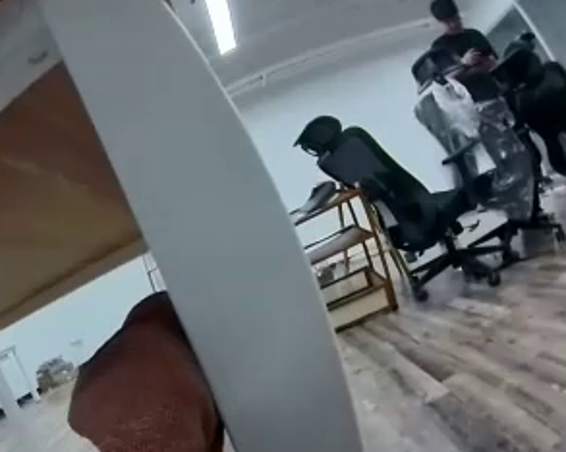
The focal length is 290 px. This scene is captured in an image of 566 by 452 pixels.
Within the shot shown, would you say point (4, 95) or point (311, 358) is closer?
point (311, 358)

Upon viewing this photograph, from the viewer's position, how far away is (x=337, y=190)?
5.468 ft

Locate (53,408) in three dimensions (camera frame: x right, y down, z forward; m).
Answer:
(-1.947, 1.576, 1.665)

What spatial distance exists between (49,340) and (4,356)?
4.425ft

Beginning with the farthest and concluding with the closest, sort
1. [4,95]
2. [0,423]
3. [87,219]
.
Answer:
[0,423] > [87,219] > [4,95]

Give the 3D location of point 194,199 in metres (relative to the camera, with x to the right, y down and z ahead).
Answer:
(-0.030, -0.010, 0.102)

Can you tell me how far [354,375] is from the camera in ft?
3.415

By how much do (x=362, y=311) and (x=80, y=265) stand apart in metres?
1.394

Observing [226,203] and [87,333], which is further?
[87,333]

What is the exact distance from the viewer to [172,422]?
72 mm

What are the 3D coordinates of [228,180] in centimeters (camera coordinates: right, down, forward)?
(-1.8, -1.6, 10.4)

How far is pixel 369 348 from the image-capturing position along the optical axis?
1249mm

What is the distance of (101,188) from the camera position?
0.398 meters

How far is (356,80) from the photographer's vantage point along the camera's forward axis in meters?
4.730

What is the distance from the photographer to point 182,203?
0.102m

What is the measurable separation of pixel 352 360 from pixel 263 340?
4.061 ft

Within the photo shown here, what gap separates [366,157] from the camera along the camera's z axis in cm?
153.0

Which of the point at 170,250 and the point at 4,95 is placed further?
the point at 4,95

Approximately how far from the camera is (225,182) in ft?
0.341

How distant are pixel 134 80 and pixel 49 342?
486.1 centimetres

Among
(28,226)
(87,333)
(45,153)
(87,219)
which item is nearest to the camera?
(45,153)

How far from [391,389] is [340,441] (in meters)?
0.932

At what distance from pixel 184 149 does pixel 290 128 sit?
15.251ft
